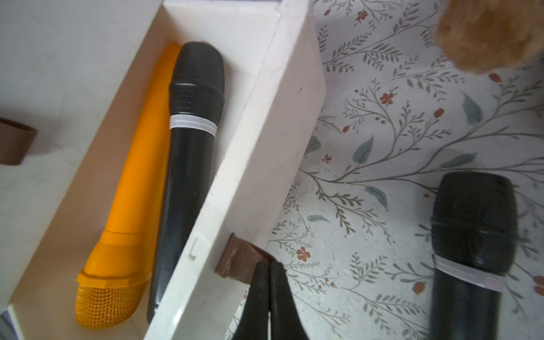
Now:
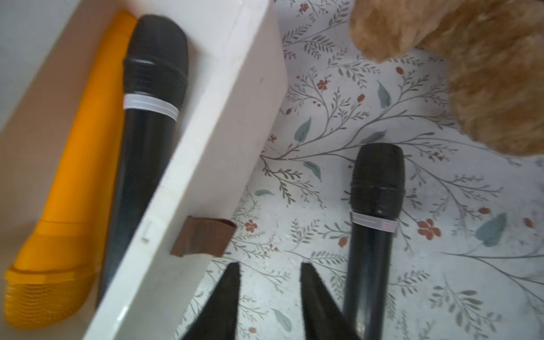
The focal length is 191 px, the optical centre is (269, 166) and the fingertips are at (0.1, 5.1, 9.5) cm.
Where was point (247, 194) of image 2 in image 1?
[299, 219]
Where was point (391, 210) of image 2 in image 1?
[499, 263]
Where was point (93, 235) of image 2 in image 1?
[144, 246]
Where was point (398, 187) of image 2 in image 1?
[508, 232]
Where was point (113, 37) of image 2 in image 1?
[163, 66]
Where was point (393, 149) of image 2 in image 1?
[498, 181]
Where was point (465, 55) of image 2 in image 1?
out of view
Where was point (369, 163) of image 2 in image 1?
[462, 198]
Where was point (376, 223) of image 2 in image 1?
[475, 277]
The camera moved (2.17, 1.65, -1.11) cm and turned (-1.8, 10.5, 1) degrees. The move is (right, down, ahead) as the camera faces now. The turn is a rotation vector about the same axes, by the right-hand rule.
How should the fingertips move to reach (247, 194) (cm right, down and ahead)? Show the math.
In image 1: (299, 219)
Lens distortion: small
With the camera's turn undone = (299, 219) rotated by (1.8, -10.5, -1) degrees = (265, 212)
Disparity in x = 265 − 247 = 18 px
Pixels from centre = 265 − 269 = -4 px
Depth = (focal length × move right − pixels from centre × move ahead) ÷ disparity = (191 × 2.17 − (-4) × (-1.11)) ÷ 18 = (414.47 − 4.44) ÷ 18 = 410.03 ÷ 18 = 22.8 cm
Right of the camera ≈ -2.7 cm
Down from the camera ≈ 3.1 cm
From the fingertips = (right, down, depth) − fingertips = (-2.7, 3.1, 22.8) − (0.1, 5.1, 9.5) = (-2.8, -2.0, 13.3) cm
Between the fingers? no
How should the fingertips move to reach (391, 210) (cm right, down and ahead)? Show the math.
In image 1: (499, 263)
Lens distortion: small
With the camera's turn undone = (499, 263) rotated by (1.8, -10.5, -1) degrees = (427, 237)
Disparity in x = 427 − 391 = 36 px
Pixels from centre = 427 − 269 = 158 px
Depth = (focal length × move right − pixels from centre × move ahead) ÷ disparity = (191 × 2.17 − 158 × (-1.11)) ÷ 36 = (414.47 − (-175.38)) ÷ 36 = 589.85 ÷ 36 = 16.4 cm
Right of the camera ≈ 10.5 cm
Down from the camera ≈ 3.6 cm
From the fingertips = (right, down, depth) − fingertips = (10.5, 3.6, 16.4) − (0.1, 5.1, 9.5) = (10.4, -1.5, 6.9) cm
Between the fingers? no
